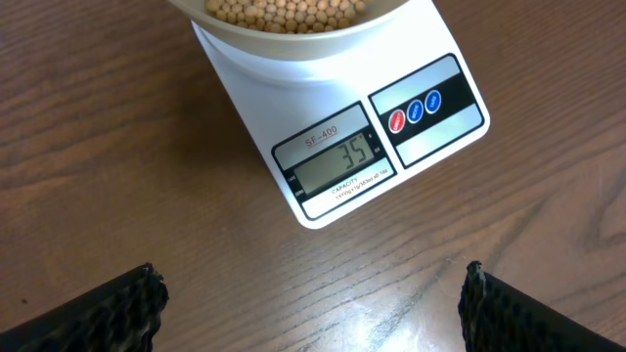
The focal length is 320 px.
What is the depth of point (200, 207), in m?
0.214
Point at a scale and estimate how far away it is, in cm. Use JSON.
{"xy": [359, 115], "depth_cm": 21.3}
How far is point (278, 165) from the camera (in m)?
0.209
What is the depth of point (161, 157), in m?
0.212
